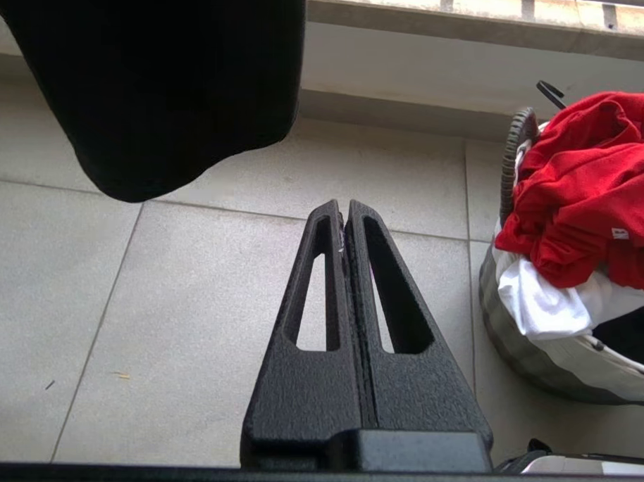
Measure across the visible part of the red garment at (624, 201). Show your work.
Actual span ≈ 19.2 cm
Edge pixels: (623, 285), (627, 94)
Span in pixels = √((627 − 623)² + (285 − 94)²) = 191 px
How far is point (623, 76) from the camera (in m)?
0.758
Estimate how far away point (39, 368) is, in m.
0.732
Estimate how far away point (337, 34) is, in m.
0.766
